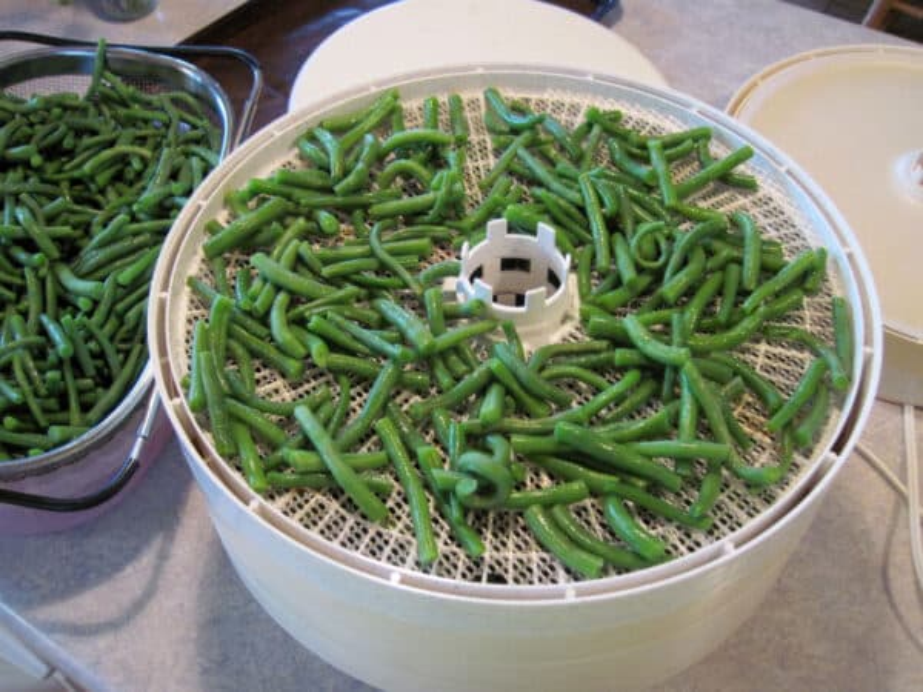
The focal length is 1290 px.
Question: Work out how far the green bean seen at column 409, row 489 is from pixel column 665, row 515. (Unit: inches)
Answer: 4.1 inches.

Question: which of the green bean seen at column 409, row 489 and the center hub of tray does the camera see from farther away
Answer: The center hub of tray.

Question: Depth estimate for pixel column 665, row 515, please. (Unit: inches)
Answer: 20.8 inches.

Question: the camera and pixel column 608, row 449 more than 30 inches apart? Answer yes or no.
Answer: No.

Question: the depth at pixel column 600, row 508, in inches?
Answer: 21.2 inches.

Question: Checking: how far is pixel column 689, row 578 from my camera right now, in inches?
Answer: 19.4 inches.

